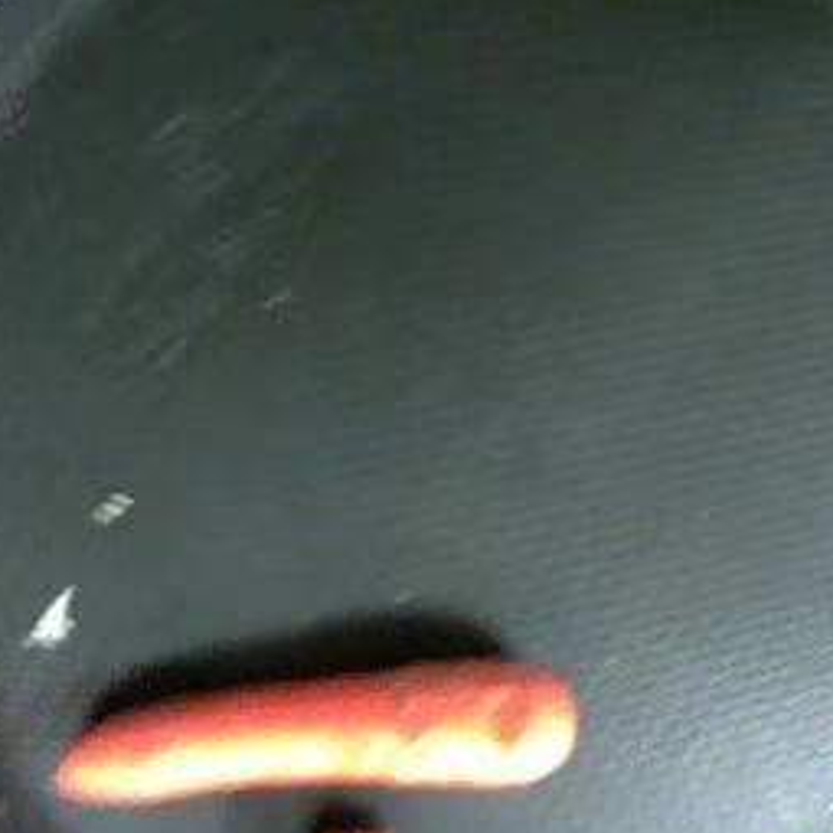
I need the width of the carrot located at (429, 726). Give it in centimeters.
2.6 cm.
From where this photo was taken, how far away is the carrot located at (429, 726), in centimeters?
26.8 cm.
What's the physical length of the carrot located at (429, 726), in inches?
4.9 in.
